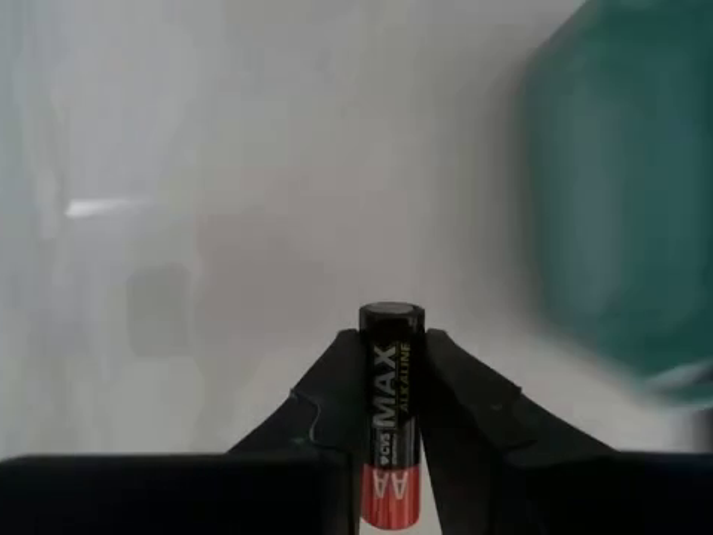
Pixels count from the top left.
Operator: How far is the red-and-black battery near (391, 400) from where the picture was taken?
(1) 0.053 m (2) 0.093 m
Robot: 2
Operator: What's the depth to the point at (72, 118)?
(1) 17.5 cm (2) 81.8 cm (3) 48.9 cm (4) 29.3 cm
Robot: 1
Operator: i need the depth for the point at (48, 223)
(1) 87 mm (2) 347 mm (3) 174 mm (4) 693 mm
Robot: 3
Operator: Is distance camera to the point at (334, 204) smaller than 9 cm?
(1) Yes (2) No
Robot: 2
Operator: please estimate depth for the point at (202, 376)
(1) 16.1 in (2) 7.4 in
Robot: 2
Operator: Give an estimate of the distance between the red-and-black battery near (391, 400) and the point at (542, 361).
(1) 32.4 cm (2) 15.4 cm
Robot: 2
